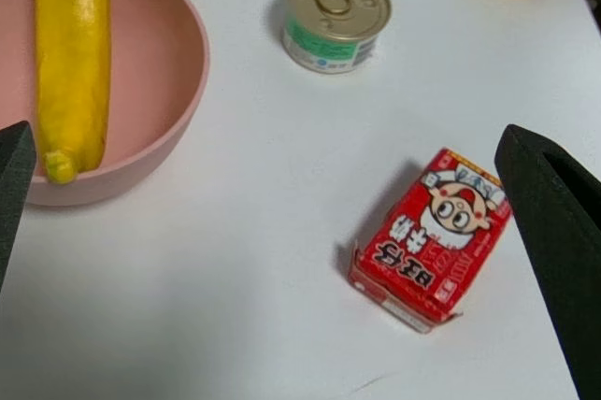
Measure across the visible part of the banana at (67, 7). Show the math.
Real size ≈ 3.8 cm
Opposite edges: (34, 8), (110, 6)
Size in the image = √((110 − 34)² + (8 − 6)²) = 76 px
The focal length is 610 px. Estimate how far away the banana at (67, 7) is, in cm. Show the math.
Distance = focal length × real size / size in the image = 610 × 3.8 / 76 = 30.5 cm
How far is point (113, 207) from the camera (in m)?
0.343
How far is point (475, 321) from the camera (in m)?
0.321
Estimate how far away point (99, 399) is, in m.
0.288
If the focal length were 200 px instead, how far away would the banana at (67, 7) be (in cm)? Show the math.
Distance = focal length × real size / size in the image = 200 × 3.8 / 76 = 10.0 cm
